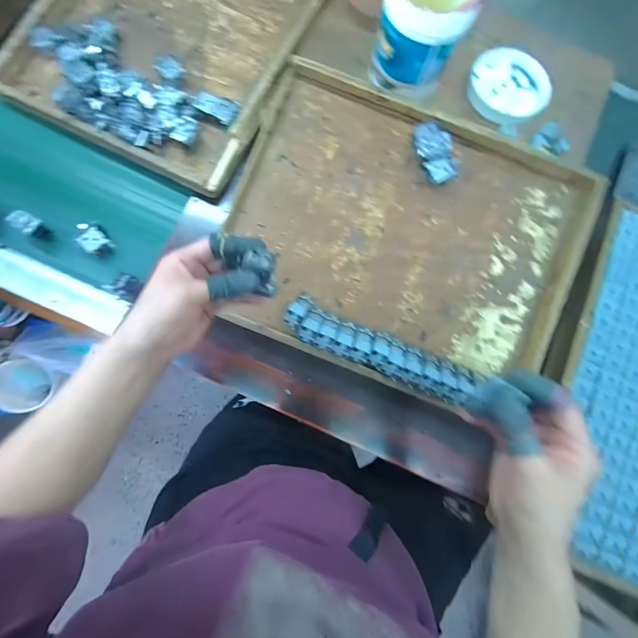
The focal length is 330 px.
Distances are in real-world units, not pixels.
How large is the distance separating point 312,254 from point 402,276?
14.0cm

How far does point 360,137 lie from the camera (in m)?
0.50

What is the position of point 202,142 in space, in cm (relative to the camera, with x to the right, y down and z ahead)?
(-18.5, -27.9, 51.9)

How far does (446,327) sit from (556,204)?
0.26m

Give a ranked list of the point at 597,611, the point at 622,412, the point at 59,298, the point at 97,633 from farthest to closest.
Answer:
the point at 597,611 → the point at 59,298 → the point at 622,412 → the point at 97,633

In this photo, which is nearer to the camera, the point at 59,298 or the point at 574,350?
the point at 574,350

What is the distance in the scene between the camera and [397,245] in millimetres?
493

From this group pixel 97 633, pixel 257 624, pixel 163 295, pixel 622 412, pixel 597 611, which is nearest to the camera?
pixel 97 633

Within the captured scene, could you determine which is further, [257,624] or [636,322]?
[636,322]

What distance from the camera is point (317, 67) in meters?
0.49

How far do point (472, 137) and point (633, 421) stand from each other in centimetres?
44.4

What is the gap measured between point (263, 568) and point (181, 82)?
0.65 metres

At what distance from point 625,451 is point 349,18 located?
79.3 cm

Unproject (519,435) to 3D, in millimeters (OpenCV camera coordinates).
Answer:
(158, 92, 258)

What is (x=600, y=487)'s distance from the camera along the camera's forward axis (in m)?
0.42

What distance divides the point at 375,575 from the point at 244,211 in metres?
0.48

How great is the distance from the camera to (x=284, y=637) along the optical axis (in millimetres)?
191

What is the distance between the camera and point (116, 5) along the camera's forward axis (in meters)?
0.55

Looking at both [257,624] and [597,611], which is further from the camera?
[597,611]

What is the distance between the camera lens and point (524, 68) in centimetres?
53.5

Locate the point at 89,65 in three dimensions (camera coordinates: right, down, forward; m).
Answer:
(-0.343, -0.379, 0.492)

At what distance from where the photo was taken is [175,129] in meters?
0.48

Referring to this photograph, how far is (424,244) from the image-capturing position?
492mm
